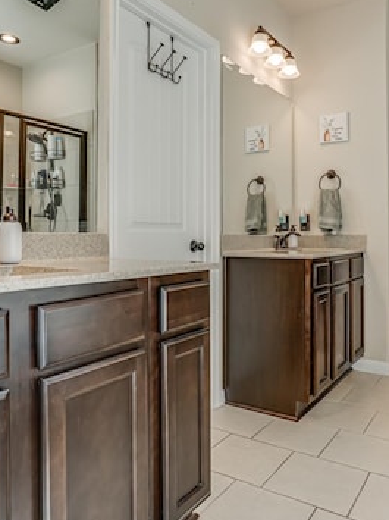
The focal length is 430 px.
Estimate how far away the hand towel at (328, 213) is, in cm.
330.7
